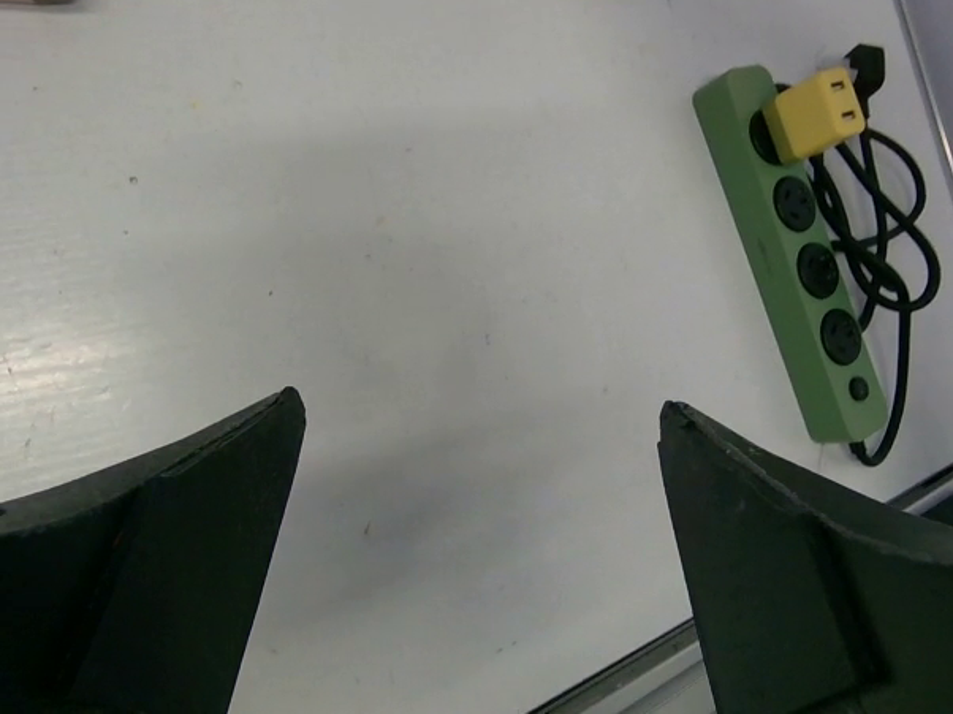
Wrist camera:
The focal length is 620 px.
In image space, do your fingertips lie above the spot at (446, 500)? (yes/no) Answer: Yes
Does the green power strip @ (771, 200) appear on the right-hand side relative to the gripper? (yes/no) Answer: Yes
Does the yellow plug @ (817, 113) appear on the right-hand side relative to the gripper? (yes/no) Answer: Yes
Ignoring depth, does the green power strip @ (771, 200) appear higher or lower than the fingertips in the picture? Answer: Higher
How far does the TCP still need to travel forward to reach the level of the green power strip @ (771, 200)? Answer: 23.1cm
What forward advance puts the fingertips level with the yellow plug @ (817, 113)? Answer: 24.6cm
